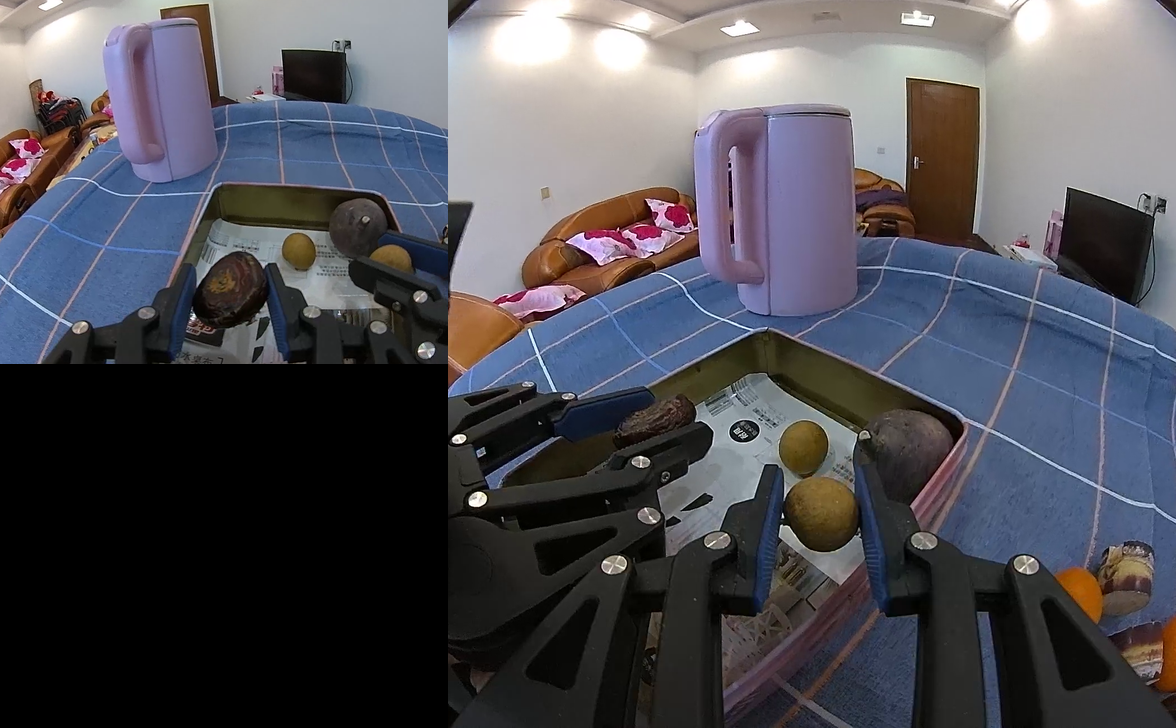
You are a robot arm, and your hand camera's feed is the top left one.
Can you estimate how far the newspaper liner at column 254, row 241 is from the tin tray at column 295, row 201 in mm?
49 millimetres.

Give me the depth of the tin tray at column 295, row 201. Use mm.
187 millimetres.

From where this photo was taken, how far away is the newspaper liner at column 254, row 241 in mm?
191 millimetres.

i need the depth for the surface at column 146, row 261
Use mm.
185 millimetres.

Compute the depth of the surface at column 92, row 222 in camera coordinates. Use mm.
233 millimetres.

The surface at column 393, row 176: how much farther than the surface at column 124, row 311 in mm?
119 millimetres.

